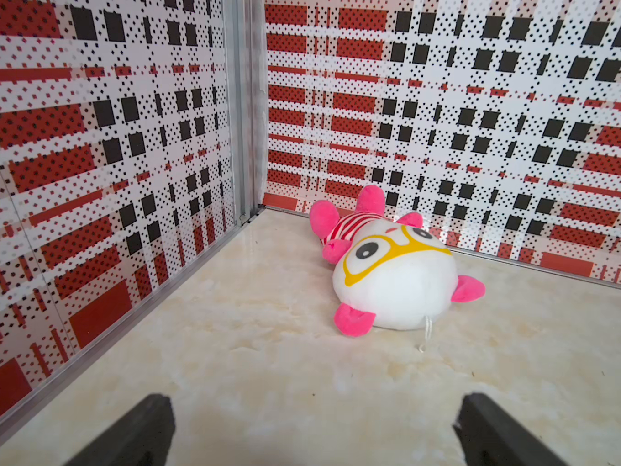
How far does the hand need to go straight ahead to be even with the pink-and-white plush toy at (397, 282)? approximately 0.165 m
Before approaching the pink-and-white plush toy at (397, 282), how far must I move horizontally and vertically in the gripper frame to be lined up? right: 0.075 m / down: 0.068 m
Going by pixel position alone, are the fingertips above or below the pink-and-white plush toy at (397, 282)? below
